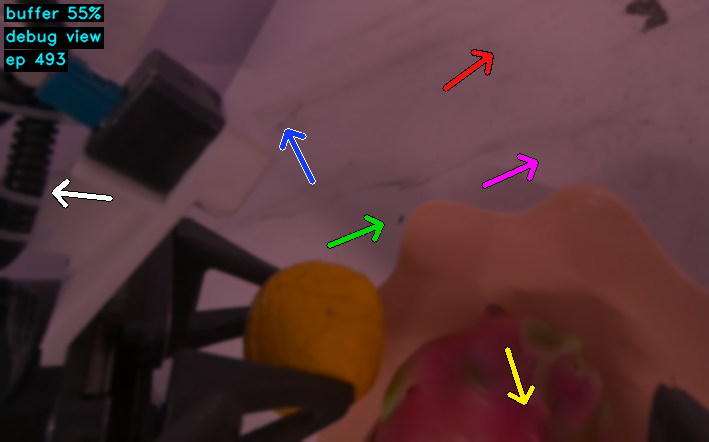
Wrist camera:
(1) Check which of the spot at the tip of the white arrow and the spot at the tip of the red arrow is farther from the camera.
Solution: spot at the tip of the red arrow
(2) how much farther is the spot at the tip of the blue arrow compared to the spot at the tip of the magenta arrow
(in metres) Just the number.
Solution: 0.220
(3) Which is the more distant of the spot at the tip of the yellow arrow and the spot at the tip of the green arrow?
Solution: spot at the tip of the green arrow
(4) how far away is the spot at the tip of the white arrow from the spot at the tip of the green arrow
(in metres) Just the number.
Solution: 0.240
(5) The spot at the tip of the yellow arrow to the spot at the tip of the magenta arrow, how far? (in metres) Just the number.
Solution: 0.165
